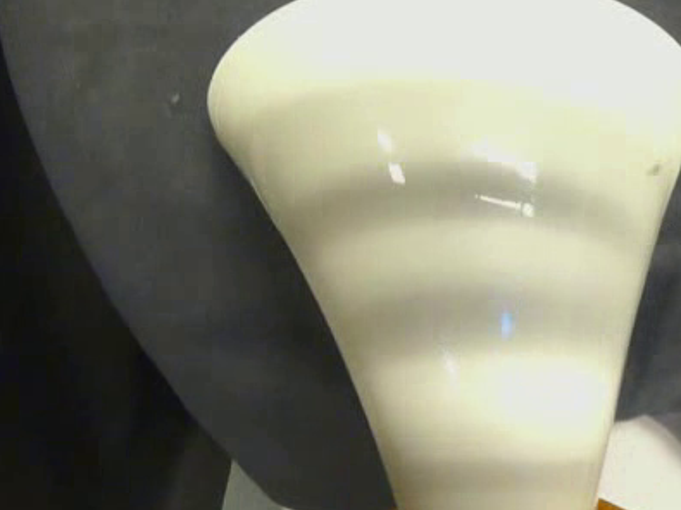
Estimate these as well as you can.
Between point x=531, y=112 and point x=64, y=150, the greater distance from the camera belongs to point x=64, y=150.
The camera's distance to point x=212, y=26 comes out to 13.7 centimeters.
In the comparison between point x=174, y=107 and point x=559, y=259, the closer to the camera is point x=559, y=259.
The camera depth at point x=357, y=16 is 10.6 centimeters.
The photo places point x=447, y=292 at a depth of 10.2 centimeters.
